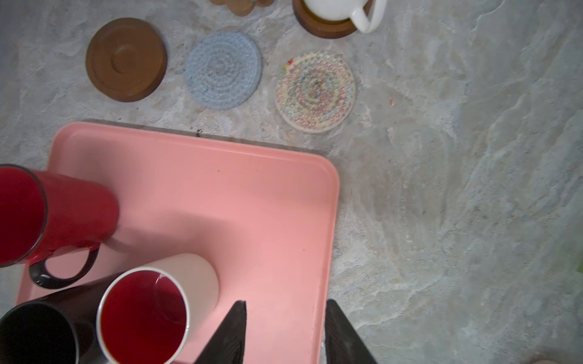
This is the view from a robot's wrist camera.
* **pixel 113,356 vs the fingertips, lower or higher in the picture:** lower
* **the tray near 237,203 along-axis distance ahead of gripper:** 17.4 centimeters
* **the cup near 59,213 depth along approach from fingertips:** 11.0 centimeters
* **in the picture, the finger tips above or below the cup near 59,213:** below
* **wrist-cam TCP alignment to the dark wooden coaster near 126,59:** left 21.2 centimeters, up 11.8 centimeters
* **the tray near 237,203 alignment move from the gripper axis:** left 5.4 centimeters, down 4.2 centimeters
